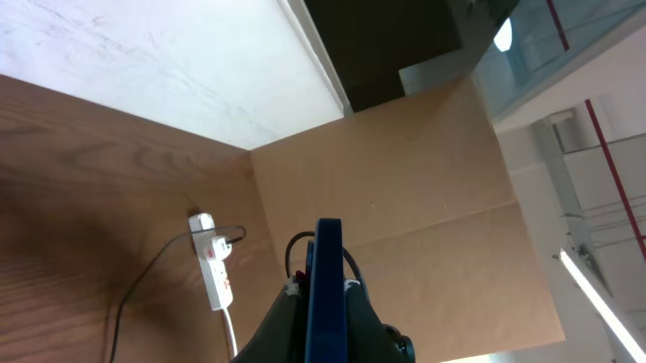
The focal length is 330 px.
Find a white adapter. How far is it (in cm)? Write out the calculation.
Location: (212, 246)
Edges: (204, 213), (228, 306)
Size in pixels = √((228 − 204)² + (306 − 213)²) = 96 px
True size ≈ 20.6 cm
Distance = focal length × true size / size in pixels = 330 × 20.6 / 96 = 70.8 cm
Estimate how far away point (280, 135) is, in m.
1.063
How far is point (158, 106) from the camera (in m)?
0.628
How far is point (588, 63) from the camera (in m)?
1.915
